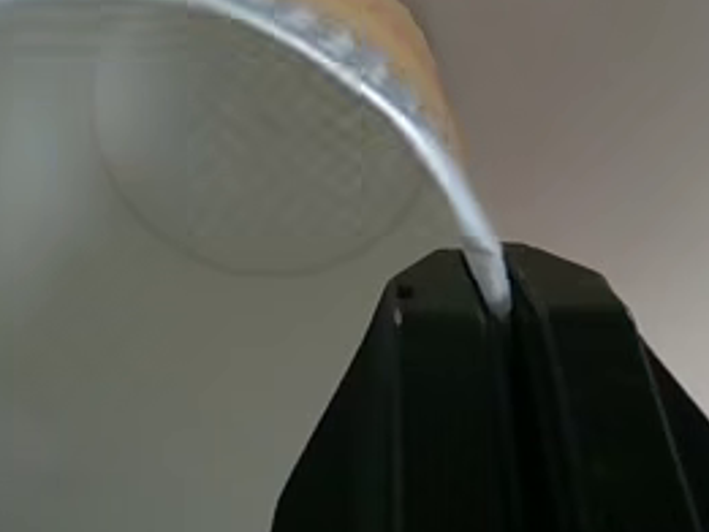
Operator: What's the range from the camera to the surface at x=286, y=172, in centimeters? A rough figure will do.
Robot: 17 centimeters
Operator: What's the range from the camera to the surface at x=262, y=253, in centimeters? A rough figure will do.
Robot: 17 centimeters
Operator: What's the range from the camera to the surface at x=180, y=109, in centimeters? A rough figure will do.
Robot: 17 centimeters
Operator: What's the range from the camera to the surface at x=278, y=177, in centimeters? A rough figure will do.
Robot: 17 centimeters
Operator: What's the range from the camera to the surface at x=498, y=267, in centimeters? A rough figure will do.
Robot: 8 centimeters
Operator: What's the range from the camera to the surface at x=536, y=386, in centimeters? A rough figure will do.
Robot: 7 centimeters
